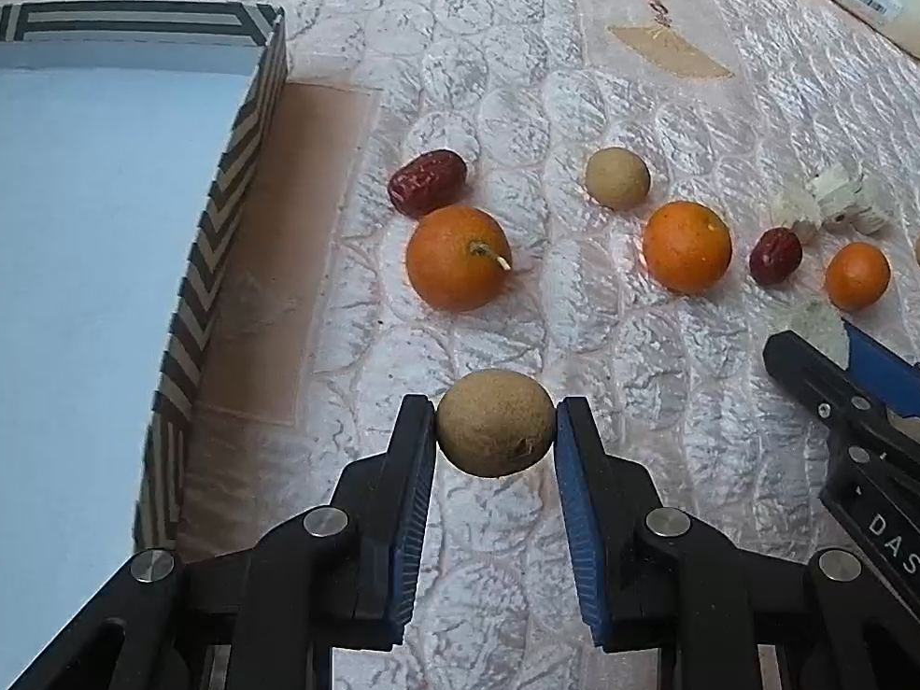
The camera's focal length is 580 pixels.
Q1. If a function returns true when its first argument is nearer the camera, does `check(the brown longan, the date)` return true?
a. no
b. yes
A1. b. yes

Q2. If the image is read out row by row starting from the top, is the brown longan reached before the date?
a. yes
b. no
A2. b. no

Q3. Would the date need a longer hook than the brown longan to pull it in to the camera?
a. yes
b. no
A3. a. yes

